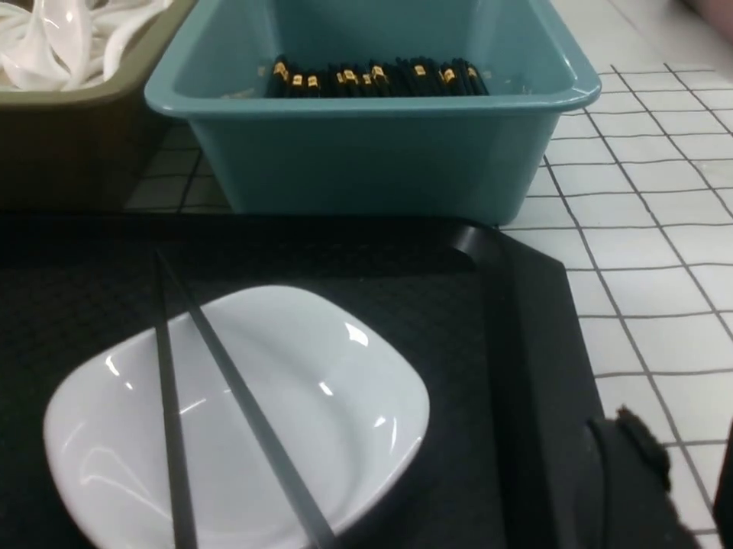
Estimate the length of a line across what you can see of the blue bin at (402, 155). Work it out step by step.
Actual span ≈ 19.7 cm
Edge pixels: (159, 112), (564, 112)
Span in pixels = 564 − 159 = 405 px
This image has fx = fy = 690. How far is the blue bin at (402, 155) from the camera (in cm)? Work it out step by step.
Depth = focal length × actual span / span in pixels = 690 × 19.7 / 405 = 33.6 cm
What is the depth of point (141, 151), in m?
0.422
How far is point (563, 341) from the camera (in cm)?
29.4
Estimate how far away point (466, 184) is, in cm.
38.7
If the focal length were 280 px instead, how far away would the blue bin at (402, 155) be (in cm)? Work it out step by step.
Depth = focal length × actual span / span in pixels = 280 × 19.7 / 405 = 13.6 cm
